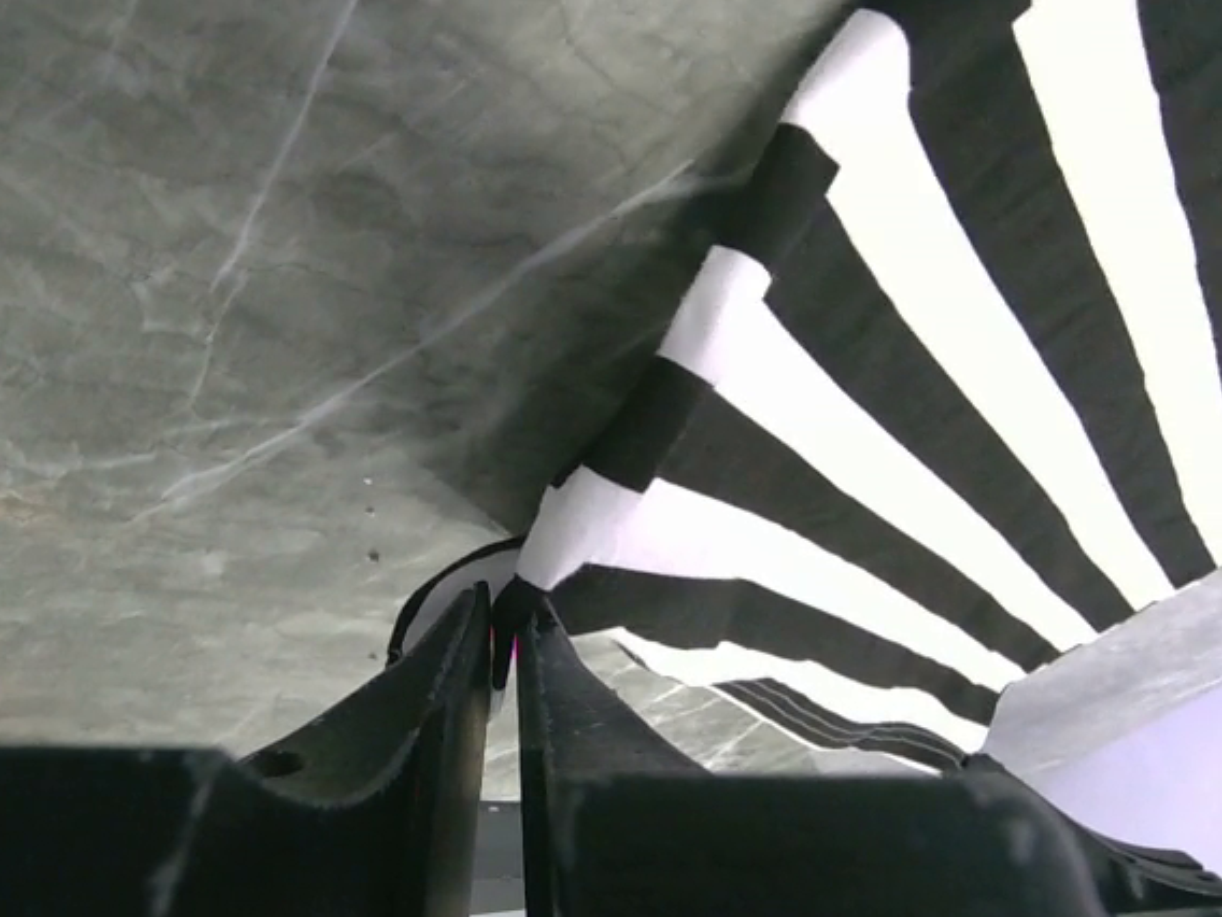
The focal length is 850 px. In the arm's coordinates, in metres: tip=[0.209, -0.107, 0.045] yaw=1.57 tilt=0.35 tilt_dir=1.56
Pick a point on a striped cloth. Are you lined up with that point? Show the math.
Striped cloth: pixel (915, 450)
Spot straight below the gripper: (442, 451)
Offset right in the image: about 0.128 m
Offset up in the image: about -0.041 m
Image right, in the arm's axes = (cos(yaw), sin(yaw)) = (cos(1.57), sin(1.57)) = (0.001, 1.000)
Image up, in the arm's axes = (-sin(yaw), cos(yaw)) = (-1.000, 0.001)
Move = offset right * image right + offset up * image up = 0.128 * (0.001, 1.000) + (-0.041) * (-1.000, 0.001) = (0.041, 0.128) m
Target = tip + move = (0.209, -0.107) + (0.041, 0.128) = (0.250, 0.021) m
Distance to move = sqrt(0.041^2 + 0.128^2) = 0.134 m
Lined up (within 0.02 m)? 0.134 >= 0.02, so no
